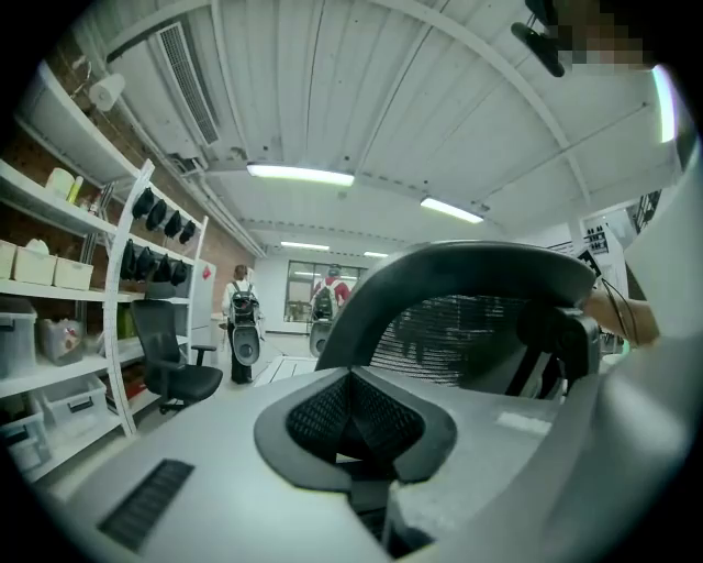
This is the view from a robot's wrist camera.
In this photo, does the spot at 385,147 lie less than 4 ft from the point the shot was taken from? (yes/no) no
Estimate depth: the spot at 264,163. Somewhere near 4.8 ft.
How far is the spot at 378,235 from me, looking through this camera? Maybe 14.0 ft.
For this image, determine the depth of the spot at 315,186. Looks like 8.1 ft.
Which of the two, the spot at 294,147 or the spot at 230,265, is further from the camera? It's the spot at 230,265.
